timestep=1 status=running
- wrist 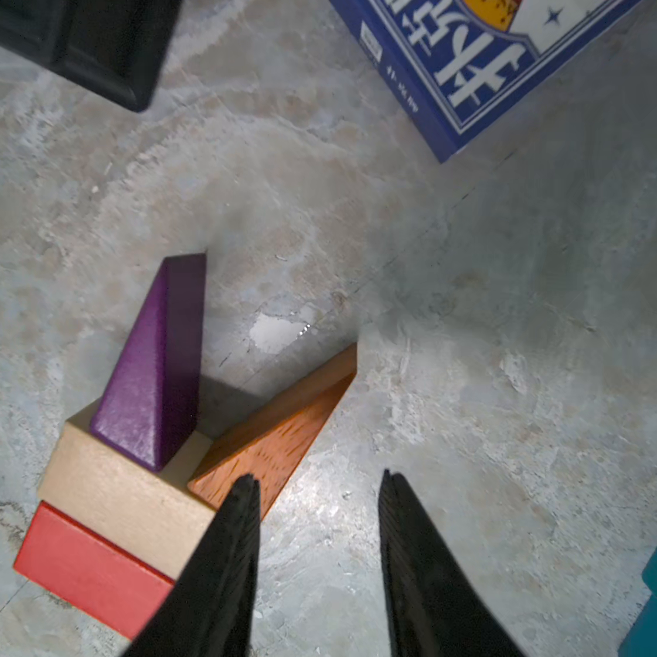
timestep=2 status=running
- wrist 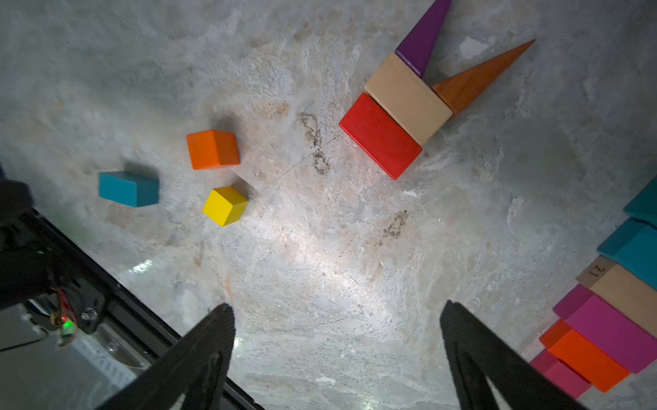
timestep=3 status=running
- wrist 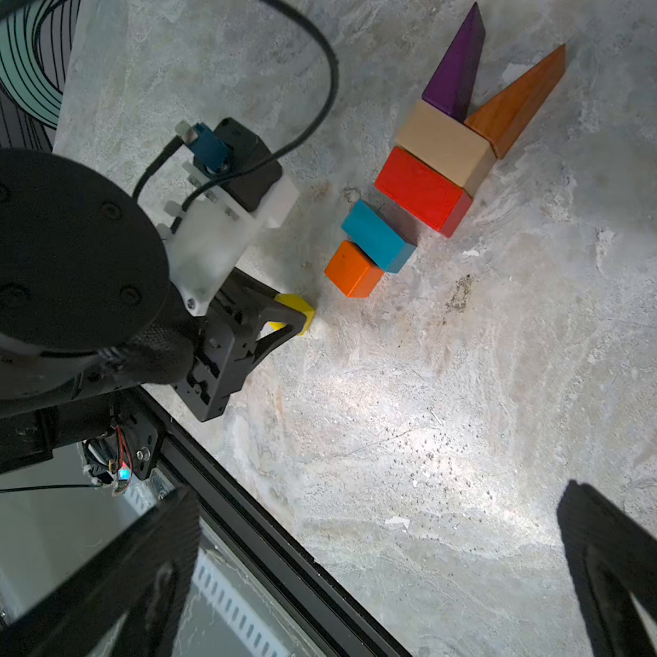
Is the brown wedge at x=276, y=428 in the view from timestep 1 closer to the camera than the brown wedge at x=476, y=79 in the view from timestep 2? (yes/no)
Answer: Yes.
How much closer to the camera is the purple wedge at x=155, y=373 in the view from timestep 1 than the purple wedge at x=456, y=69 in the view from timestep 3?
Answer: 118mm.
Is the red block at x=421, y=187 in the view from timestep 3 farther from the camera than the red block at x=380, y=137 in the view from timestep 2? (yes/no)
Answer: Yes.
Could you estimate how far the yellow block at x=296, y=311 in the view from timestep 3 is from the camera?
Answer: Approximately 294mm.
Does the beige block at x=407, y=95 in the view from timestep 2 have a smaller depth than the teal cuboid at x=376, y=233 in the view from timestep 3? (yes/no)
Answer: Yes.
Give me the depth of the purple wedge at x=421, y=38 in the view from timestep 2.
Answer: Approximately 160mm.
